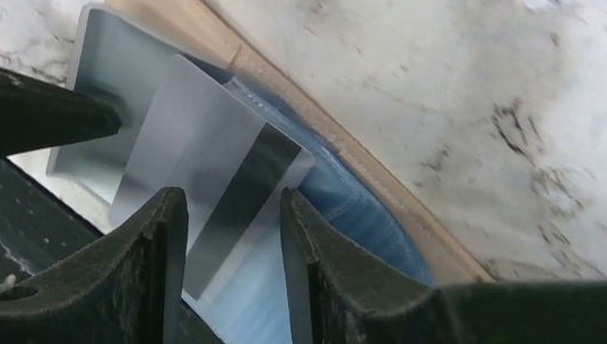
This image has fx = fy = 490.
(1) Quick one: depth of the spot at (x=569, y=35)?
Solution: 11 cm
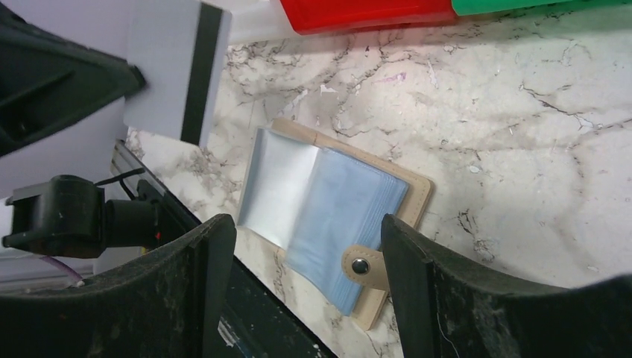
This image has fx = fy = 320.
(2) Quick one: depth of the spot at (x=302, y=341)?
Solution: 25 cm
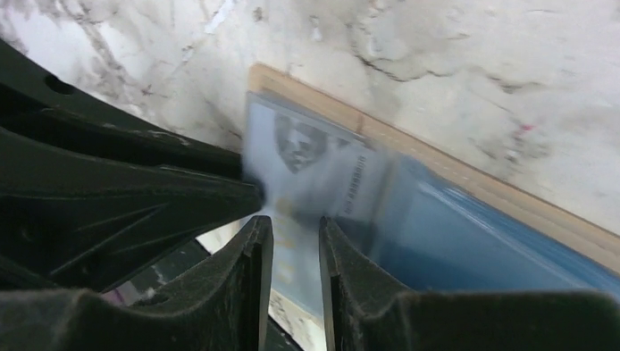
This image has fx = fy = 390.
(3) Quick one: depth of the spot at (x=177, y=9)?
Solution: 19 cm
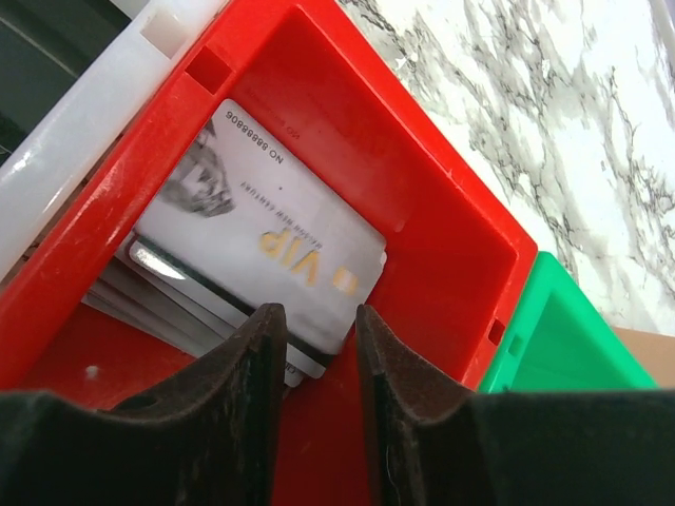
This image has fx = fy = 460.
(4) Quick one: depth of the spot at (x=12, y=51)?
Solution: 12 cm
